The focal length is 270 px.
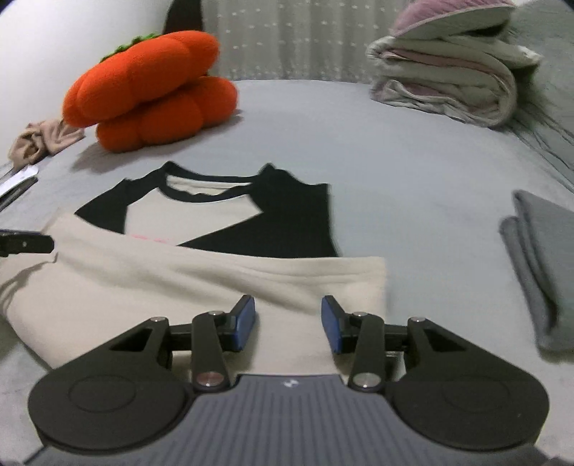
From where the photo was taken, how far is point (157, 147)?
45.5cm

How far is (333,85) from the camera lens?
1032 mm

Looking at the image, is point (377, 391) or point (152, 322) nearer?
point (377, 391)

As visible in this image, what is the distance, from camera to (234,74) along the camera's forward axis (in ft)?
7.090

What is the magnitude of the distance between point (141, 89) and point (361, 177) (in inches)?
15.91

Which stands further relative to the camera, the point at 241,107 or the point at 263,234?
the point at 241,107

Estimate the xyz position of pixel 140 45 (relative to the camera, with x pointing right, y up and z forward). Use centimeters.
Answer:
(-27.6, 35.9, 33.7)

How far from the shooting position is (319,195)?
0.860ft

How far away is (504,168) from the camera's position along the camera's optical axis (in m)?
0.344

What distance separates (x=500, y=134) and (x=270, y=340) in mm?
795

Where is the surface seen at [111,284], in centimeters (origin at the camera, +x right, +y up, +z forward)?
(-14.1, -3.6, 17.5)

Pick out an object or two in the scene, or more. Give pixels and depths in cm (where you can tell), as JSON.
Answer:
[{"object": "orange pumpkin cushion", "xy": [151, 93], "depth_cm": 38.8}, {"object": "beige garment", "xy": [40, 140]}, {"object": "black collar", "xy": [222, 196], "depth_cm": 28.3}, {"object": "purple pillow", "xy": [450, 18]}]

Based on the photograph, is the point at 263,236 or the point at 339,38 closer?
the point at 263,236

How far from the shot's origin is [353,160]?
1.174ft

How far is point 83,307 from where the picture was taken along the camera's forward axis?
0.158 metres

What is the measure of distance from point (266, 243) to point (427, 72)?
0.788 metres

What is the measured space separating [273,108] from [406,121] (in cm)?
33.8

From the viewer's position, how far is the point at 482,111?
587 mm
